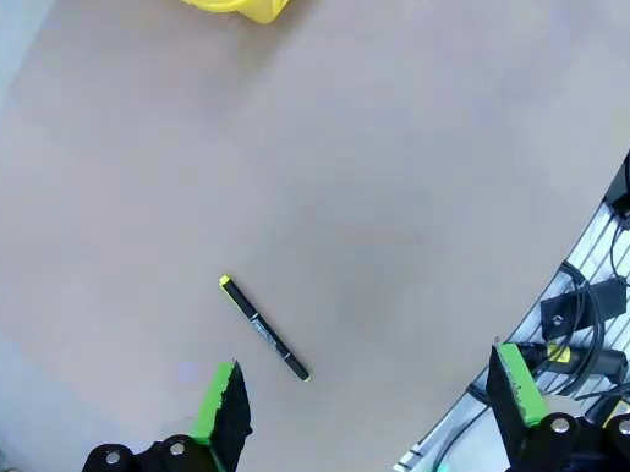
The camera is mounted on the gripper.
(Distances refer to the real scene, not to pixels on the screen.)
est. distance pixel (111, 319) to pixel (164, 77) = 25.3 cm
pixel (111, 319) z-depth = 43.2 cm
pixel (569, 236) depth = 40.1 cm
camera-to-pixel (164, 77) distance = 38.3 cm
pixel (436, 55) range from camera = 37.2 cm
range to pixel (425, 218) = 40.2 cm
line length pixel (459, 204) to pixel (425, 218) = 3.5 cm
